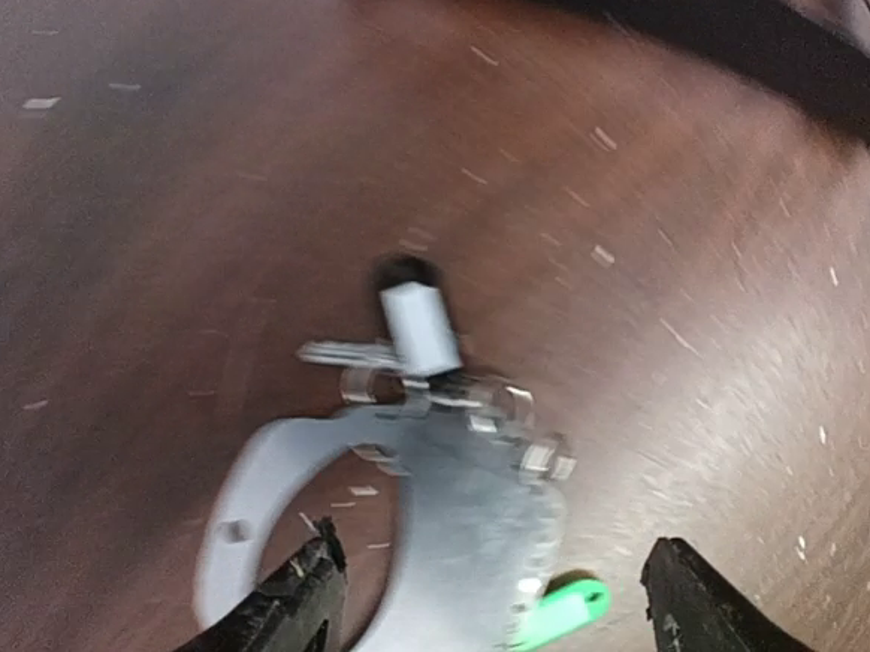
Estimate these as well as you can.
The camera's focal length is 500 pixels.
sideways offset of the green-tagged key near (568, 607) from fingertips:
right: 0.03 m
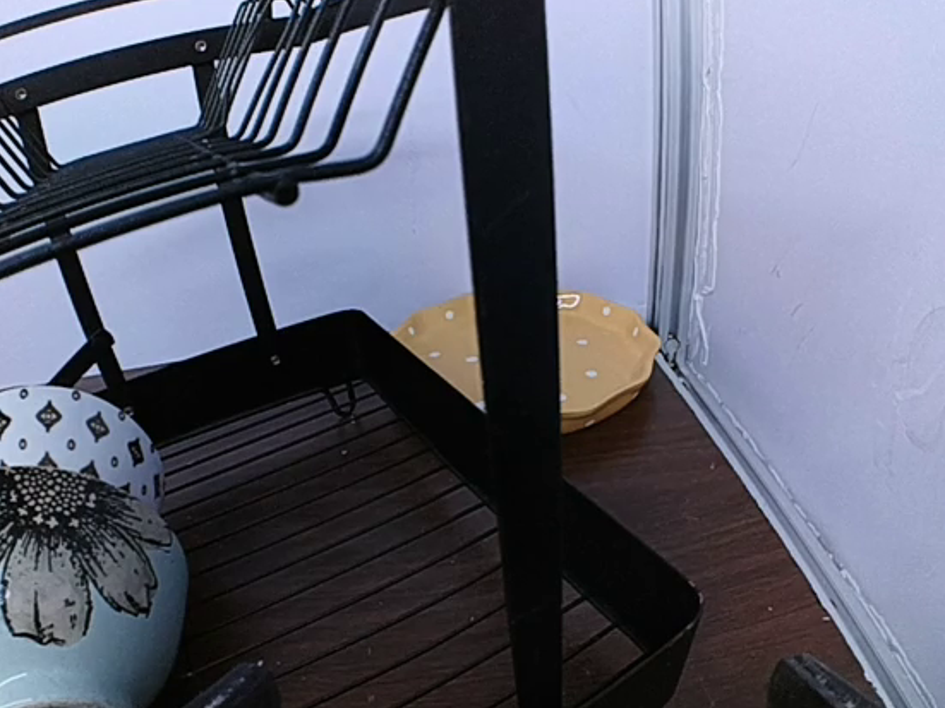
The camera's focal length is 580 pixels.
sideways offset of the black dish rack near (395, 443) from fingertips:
left: 0.07 m
